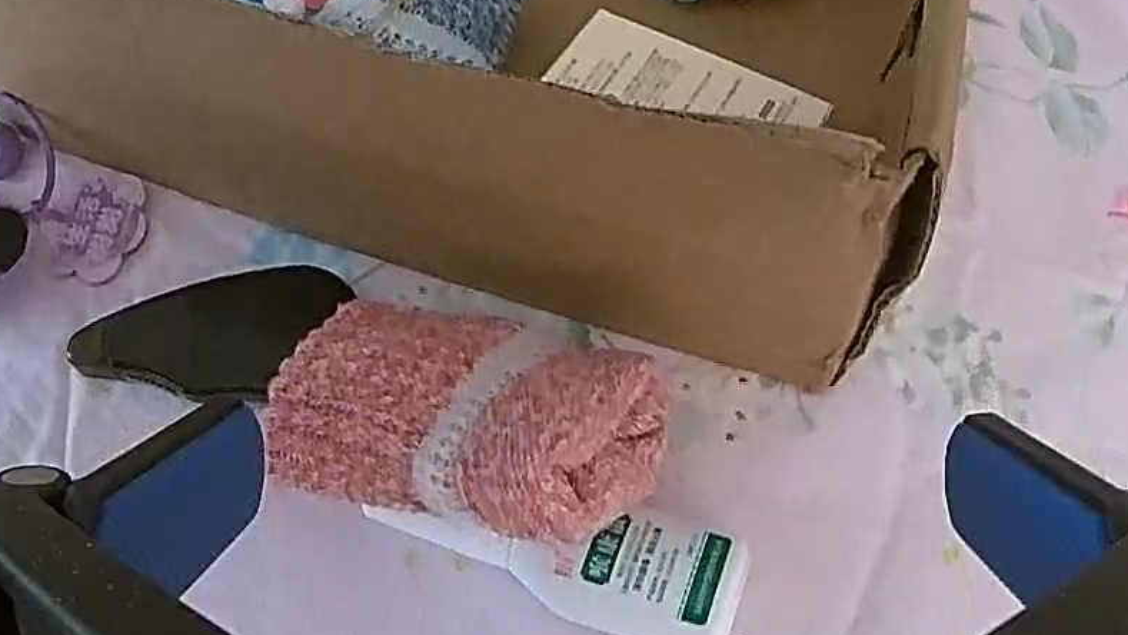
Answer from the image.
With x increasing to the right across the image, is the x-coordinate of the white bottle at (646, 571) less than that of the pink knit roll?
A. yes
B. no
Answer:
B
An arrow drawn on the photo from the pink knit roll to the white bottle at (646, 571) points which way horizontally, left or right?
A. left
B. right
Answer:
B
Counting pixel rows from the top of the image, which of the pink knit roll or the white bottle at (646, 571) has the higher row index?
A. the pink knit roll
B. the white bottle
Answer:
B
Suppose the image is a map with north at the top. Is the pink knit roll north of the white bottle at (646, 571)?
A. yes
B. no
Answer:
A
